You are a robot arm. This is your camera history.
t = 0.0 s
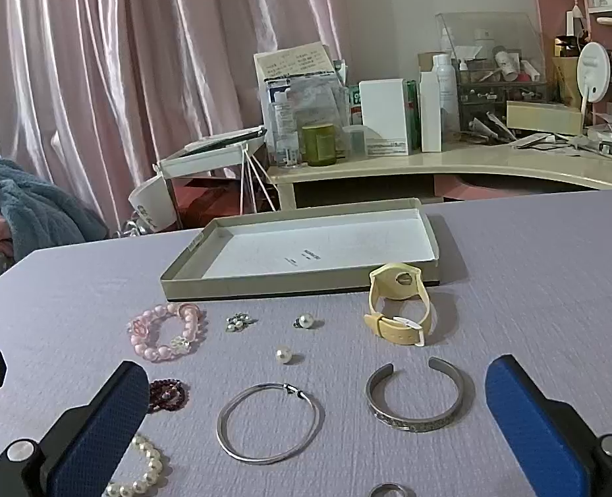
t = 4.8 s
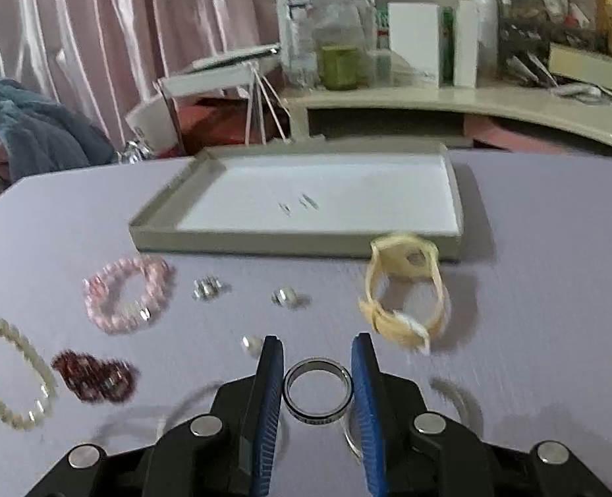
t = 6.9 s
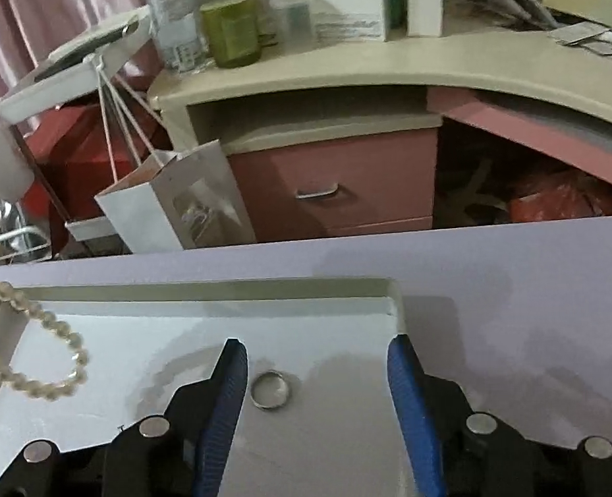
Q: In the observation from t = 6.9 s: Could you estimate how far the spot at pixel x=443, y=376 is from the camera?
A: 18.6 cm
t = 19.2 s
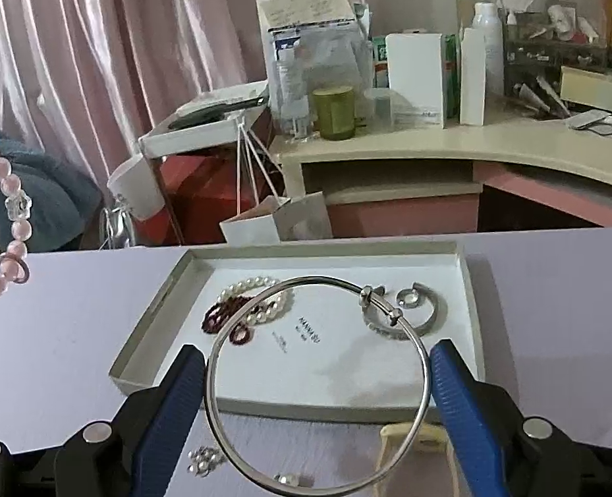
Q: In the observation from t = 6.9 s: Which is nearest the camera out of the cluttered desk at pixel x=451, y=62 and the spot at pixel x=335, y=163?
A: the cluttered desk at pixel x=451, y=62
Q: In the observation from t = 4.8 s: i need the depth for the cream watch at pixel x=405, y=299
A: 27.7 cm
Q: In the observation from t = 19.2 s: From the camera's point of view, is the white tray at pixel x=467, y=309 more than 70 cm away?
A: no
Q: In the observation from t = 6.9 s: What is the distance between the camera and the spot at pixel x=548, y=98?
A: 40.0 cm
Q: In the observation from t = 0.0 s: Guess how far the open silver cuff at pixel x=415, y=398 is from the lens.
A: 25.5 cm
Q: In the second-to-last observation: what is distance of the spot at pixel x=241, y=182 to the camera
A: 60.2 cm
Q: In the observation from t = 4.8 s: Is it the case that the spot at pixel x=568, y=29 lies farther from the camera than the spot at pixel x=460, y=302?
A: yes
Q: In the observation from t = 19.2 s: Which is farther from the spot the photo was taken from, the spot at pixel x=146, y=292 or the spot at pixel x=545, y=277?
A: the spot at pixel x=146, y=292
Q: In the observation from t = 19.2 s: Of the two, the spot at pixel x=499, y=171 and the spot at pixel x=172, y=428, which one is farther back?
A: the spot at pixel x=499, y=171
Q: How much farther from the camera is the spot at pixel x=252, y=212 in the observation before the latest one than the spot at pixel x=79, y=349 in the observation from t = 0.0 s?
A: 27.6 cm
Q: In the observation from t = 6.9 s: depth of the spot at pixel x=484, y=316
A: 20.4 cm
